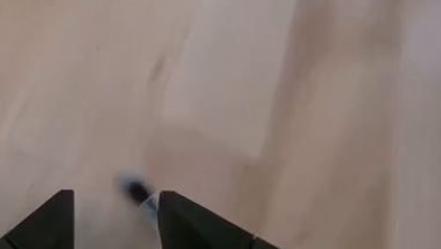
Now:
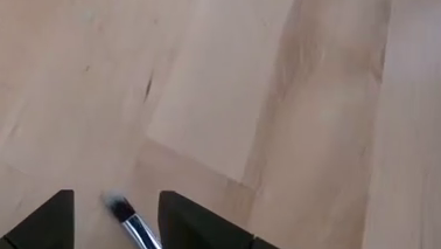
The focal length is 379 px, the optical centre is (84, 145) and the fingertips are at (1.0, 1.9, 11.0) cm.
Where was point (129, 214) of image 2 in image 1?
[146, 196]
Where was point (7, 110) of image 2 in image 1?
[14, 92]
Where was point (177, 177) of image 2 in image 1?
[193, 158]
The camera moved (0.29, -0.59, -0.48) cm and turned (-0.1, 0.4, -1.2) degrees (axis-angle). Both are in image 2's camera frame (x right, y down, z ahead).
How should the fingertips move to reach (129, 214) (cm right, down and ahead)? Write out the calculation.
In image 1: (146, 196)
Lens distortion: small
Without the rotation = (146, 196) rotated by (0.1, -0.4, 1.2) degrees = (142, 197)
Disparity in y = 197 - 214 = -17 px
Pixels from centre = 197 - 145 = 52 px
Depth = (focal length × move down - pixels from centre × move ahead) / disparity = (379 × (-0.59) - 52 × (-0.48)) / (-17) = (-223.61 - (-24.96)) / (-17) = -198.65 / (-17) = 11.7 cm
Right of the camera = (x - centre x) × depth / focal length = (129 - 84) × 11.7 / 379 = 1.4 cm
Down from the camera = (y - centre y) × depth / focal length = (214 - 145) × 11.7 / 379 = 2.1 cm
Offset = (right, down, depth) - fingertips = (1.4, 2.1, 11.7) - (1.0, 1.9, 11.0) = (0.4, 0.2, 0.7) cm
Between the fingers? maybe
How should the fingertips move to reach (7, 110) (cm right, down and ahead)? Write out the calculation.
In image 1: (14, 92)
Lens distortion: small
Without the rotation = (14, 92) rotated by (0.1, -0.4, 1.2) degrees = (12, 90)
Disparity in y = 90 - 110 = -20 px
Pixels from centre = 90 - 145 = -55 px
Depth = (focal length × move down - pixels from centre × move ahead) / disparity = (379 × (-0.59) - (-55) × (-0.48)) / (-20) = (-223.61 - 26.4) / (-20) = -250.01 / (-20) = 12.5 cm
Right of the camera = (x - centre x) × depth / focal length = (7 - 84) × 12.5 / 379 = -2.5 cm
Down from the camera = (y - centre y) × depth / focal length = (110 - 145) × 12.5 / 379 = -1.2 cm
Offset = (right, down, depth) - fingertips = (-2.5, -1.2, 12.5) - (1.0, 1.9, 11.0) = (-3.5, -3.1, 1.5) cm
Between the fingers? no
